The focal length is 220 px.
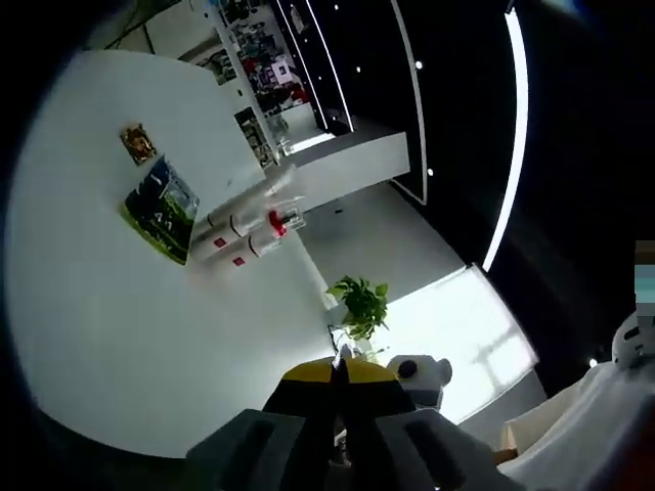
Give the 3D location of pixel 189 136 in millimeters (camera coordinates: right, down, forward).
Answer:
(-318, -264, 329)

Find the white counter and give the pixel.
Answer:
[123,317]

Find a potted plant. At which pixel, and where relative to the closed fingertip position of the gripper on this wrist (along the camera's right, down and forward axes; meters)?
(358, 304), offset (0.114, 0.189, 1.002)

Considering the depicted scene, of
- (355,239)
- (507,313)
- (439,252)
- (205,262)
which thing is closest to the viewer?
(205,262)

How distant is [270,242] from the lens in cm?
30.4

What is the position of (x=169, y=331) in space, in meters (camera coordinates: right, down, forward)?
(-0.174, 0.075, 0.164)

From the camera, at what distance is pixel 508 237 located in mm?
2041

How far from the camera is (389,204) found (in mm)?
3622

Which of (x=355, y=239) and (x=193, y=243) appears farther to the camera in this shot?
(x=355, y=239)

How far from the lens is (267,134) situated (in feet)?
7.197

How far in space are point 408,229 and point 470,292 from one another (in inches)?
52.88

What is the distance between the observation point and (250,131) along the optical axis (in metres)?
3.146

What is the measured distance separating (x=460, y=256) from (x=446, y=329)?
1120 millimetres

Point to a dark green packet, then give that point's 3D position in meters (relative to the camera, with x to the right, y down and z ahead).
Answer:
[161,208], at (-0.230, -0.067, 0.207)

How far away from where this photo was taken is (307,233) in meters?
3.591

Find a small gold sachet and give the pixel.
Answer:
(137, 144)

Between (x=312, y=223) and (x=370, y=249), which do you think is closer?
(x=370, y=249)

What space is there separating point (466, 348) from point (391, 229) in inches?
80.62

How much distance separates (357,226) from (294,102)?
4.769 metres

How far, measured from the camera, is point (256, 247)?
29.6cm

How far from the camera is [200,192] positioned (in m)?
0.330
